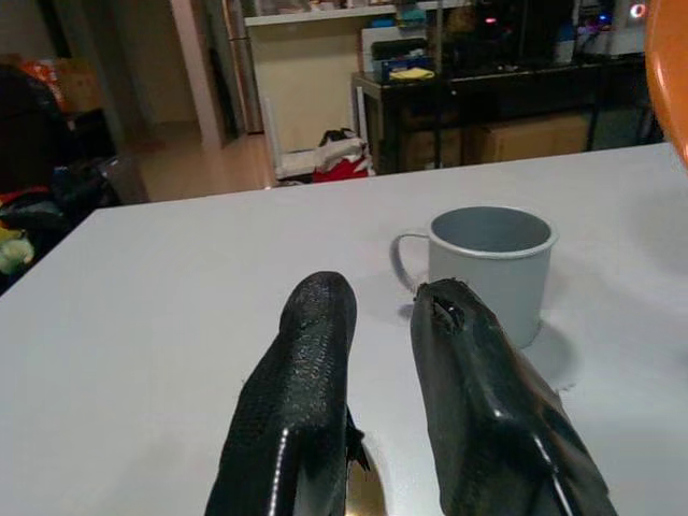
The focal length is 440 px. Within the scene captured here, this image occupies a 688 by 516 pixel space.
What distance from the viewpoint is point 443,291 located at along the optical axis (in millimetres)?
84

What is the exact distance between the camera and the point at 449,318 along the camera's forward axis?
7.7 cm

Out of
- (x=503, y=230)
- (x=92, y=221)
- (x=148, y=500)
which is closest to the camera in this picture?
(x=148, y=500)

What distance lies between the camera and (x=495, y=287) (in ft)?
0.925

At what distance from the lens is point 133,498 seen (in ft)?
0.789

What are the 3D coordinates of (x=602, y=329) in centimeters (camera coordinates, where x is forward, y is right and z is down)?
(32.9, 19.3, 5.1)

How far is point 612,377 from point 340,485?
0.285 m

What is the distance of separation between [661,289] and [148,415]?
0.410 m

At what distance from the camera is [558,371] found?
0.976 feet

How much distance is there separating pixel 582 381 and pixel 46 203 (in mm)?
1269

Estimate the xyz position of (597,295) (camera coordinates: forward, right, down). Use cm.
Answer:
(36.5, 21.0, 2.8)

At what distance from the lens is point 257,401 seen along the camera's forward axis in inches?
2.47

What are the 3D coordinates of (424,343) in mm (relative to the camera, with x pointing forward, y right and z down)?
(87, 15, 16)

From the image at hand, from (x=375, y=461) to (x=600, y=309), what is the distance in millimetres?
227

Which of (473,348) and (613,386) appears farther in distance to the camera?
(613,386)

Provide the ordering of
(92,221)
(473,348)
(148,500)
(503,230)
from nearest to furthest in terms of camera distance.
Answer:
(473,348)
(148,500)
(503,230)
(92,221)

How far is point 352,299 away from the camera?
8.8 centimetres

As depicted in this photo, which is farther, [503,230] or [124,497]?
[503,230]

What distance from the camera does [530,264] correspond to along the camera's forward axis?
276 millimetres

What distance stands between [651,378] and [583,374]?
41 millimetres

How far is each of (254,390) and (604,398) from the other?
0.281 meters

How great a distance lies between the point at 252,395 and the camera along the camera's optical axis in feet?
0.211
